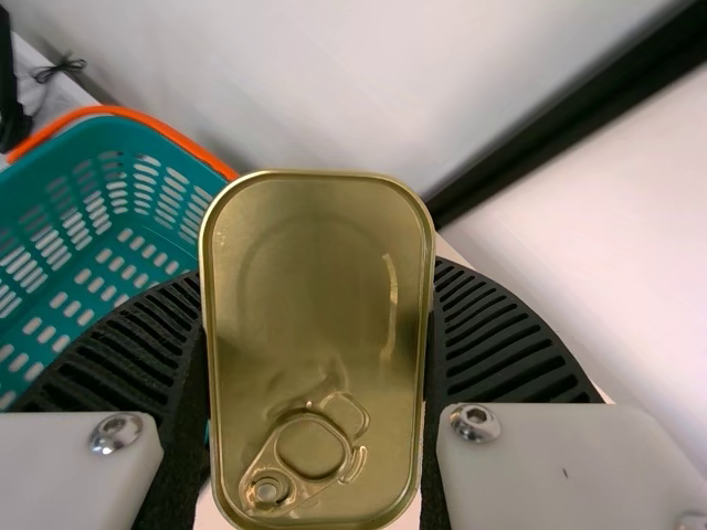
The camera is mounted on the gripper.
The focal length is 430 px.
Given 5 centimetres, is pixel x=298, y=253 nearer the camera than that? (yes/no) Answer: No.
Measure how far pixel x=456, y=234 and the can at x=318, y=299 are from each other. Answer: 43.2 centimetres.
Along the viewing direction, how far away is pixel x=572, y=163? Answer: 39.1 centimetres.
